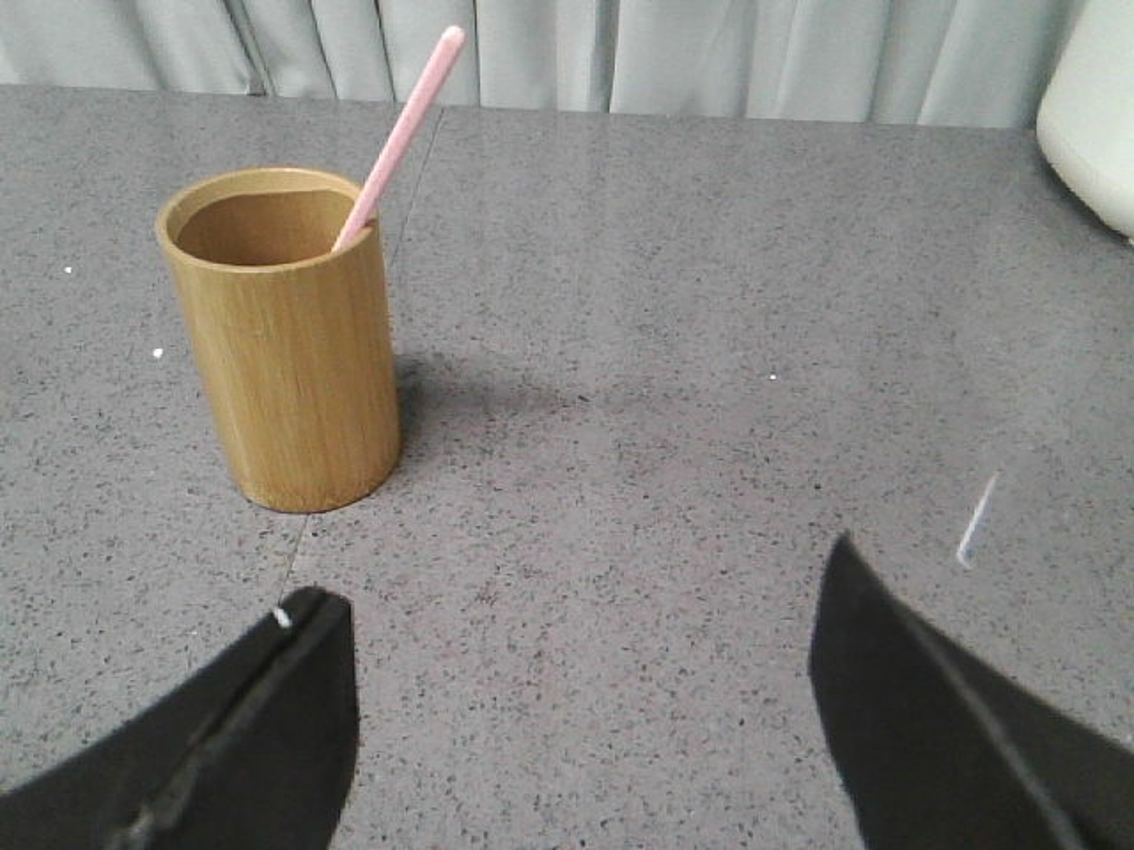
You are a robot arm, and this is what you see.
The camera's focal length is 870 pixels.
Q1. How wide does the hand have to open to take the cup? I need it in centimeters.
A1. 7.9 centimetres

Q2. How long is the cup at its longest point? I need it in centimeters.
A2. 15.1 centimetres

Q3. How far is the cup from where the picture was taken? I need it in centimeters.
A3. 32.6 centimetres

